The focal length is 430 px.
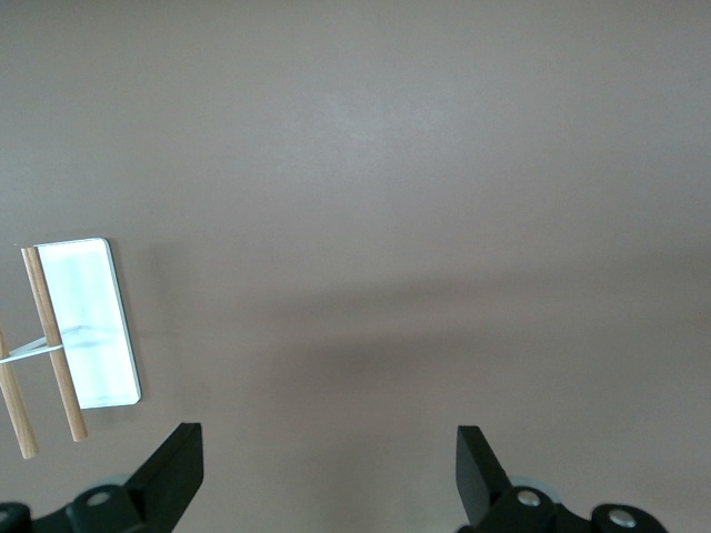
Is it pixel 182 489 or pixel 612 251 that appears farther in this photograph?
pixel 612 251

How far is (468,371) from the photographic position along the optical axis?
58.5 centimetres

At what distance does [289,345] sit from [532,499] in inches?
20.08

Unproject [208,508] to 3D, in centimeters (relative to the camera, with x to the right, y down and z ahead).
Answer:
(-22.7, 35.7, 64.4)

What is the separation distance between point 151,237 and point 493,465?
0.56 m

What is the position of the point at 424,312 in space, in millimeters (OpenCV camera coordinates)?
(88, 55, 573)

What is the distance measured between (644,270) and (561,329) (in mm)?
127

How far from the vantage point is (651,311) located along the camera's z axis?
55.7 centimetres

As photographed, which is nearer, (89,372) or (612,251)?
(612,251)

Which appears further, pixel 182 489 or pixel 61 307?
pixel 61 307

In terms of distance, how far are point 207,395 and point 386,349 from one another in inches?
10.40

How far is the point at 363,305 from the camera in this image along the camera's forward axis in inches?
22.67

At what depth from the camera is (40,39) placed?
53.6 cm

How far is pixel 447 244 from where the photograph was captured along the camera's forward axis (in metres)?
0.56

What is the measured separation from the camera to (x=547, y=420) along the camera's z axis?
23.30 inches

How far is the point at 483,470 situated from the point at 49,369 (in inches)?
27.48

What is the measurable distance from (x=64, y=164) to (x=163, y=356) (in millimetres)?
287

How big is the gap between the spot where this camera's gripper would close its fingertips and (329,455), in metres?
0.50

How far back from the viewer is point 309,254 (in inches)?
22.33

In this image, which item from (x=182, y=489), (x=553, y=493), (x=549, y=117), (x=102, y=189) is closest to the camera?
(x=182, y=489)

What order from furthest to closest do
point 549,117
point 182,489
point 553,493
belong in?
point 553,493 > point 549,117 > point 182,489

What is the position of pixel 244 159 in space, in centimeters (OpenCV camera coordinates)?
(-14.6, -14.3, 54.9)

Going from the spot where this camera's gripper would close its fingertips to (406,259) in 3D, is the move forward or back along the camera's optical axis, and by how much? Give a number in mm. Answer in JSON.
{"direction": "forward", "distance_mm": 397}

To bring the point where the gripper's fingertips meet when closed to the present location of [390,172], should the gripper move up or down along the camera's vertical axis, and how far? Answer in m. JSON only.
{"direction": "up", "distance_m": 0.187}

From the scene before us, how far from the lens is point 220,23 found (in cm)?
52.1

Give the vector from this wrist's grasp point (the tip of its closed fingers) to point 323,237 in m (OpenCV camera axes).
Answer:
(-0.035, -0.107, 0.398)

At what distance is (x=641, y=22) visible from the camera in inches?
19.59
